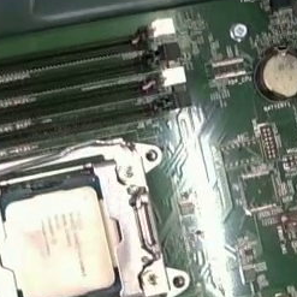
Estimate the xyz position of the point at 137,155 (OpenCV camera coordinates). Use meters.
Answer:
(-0.005, 0.003, 0.205)

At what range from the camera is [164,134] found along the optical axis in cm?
21.3

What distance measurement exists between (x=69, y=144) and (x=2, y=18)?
57 millimetres

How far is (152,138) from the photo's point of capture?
0.21m

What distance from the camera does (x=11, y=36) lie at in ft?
0.66

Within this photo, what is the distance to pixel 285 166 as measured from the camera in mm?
226

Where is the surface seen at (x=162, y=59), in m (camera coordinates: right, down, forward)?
(0.005, -0.036, 0.201)

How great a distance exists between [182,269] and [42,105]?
0.09 meters

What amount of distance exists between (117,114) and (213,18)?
64 millimetres

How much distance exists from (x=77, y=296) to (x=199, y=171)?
0.08m

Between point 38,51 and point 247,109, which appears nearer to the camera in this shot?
point 38,51

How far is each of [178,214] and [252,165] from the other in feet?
0.13

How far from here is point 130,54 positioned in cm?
20.9

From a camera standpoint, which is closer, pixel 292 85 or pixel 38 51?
pixel 38 51

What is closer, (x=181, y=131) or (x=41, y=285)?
(x=41, y=285)

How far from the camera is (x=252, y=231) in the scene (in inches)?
8.62

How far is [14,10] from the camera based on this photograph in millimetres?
180

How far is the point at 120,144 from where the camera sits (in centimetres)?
20.5

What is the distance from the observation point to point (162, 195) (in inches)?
8.28

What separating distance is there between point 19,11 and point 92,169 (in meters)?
0.07

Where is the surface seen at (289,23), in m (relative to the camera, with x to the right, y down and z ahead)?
(0.063, -0.057, 0.234)
